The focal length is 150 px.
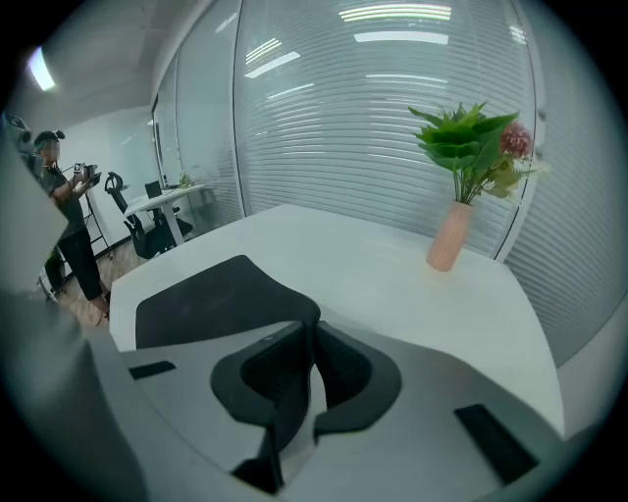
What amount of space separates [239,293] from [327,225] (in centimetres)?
29.9

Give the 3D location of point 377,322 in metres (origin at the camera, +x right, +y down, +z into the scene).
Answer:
(0.082, 0.093, 0.171)

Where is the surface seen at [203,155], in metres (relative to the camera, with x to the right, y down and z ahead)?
(-0.794, -0.682, 0.819)

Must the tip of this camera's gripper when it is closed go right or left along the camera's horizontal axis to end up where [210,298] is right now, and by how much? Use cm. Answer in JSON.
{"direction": "left", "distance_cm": 13.1}

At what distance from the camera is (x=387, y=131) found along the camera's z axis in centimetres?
31.6

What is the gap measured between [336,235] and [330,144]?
1.005 ft

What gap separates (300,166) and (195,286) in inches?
19.80

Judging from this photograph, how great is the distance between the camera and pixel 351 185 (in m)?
0.44

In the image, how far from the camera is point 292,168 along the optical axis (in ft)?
1.73

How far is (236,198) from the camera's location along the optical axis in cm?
80.6

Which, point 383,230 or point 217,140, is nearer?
point 383,230

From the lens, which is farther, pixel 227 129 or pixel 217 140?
pixel 217 140

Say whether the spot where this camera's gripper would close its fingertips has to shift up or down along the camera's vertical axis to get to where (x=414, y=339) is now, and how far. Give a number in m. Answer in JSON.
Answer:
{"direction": "down", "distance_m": 0.058}

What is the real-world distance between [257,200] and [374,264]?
0.67 meters

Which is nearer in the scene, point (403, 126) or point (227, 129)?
point (403, 126)

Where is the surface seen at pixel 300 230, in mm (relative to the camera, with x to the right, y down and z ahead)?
(-34, -50, 387)

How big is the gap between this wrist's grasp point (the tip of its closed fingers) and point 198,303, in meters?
0.16

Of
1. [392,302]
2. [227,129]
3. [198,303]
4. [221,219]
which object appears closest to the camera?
[198,303]

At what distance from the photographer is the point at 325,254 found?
296 mm

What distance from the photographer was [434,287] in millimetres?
215

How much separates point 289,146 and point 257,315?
57.2 cm

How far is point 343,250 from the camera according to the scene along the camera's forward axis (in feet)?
1.01

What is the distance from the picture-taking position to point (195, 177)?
1.02 metres

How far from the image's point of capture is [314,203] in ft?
1.80

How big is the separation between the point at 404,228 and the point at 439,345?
353 millimetres

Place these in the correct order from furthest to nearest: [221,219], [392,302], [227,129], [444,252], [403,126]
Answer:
[221,219] → [227,129] → [403,126] → [444,252] → [392,302]

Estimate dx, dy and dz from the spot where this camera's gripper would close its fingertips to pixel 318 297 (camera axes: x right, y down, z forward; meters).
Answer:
(0.014, 0.015, 0.098)
